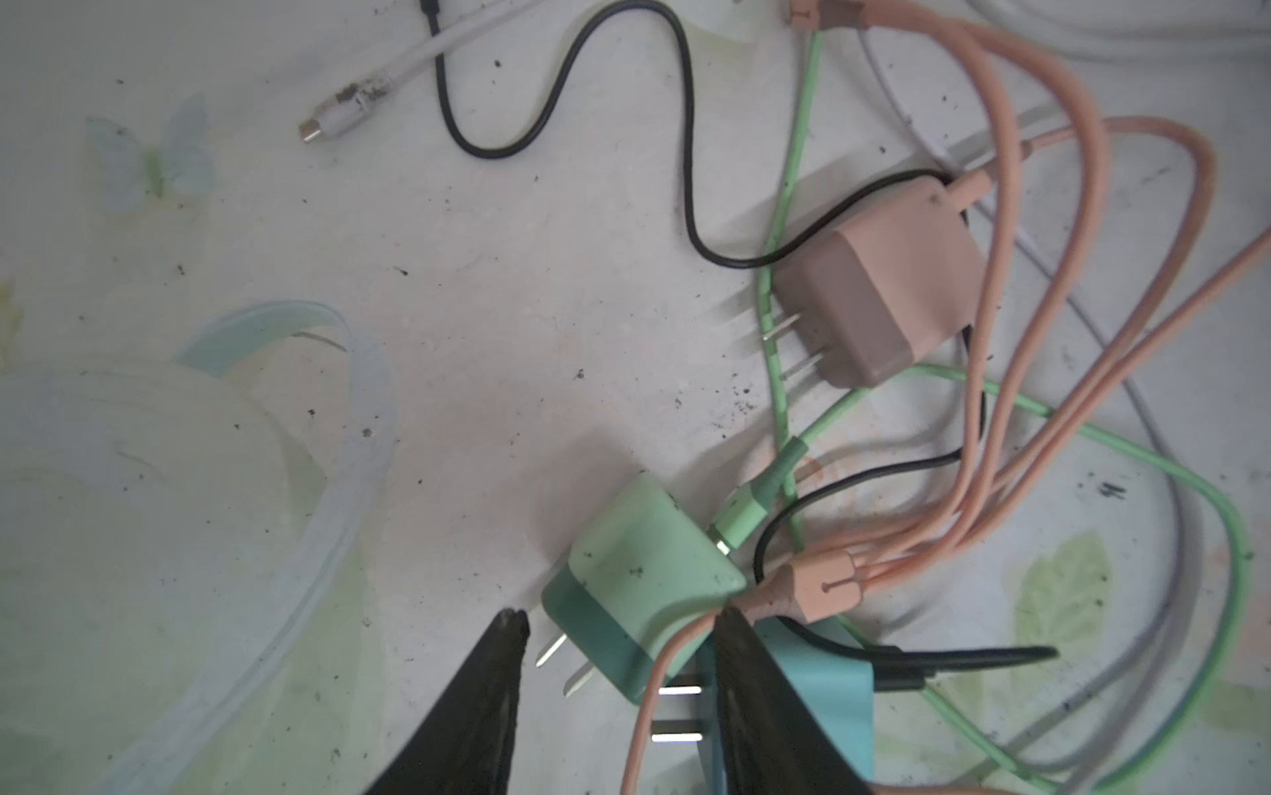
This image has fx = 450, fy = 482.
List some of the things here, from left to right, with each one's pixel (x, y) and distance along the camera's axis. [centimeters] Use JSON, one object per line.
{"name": "white cable", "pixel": [157, 758], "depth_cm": 14.7}
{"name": "white cable", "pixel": [353, 104], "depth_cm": 14.5}
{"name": "green charger", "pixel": [644, 569], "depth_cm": 12.1}
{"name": "green cable", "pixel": [782, 434], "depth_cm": 14.6}
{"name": "blue charger", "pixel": [838, 691], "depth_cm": 12.1}
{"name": "pink charger", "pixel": [897, 279], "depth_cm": 12.1}
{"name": "pink cable", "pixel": [1077, 102], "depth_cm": 14.6}

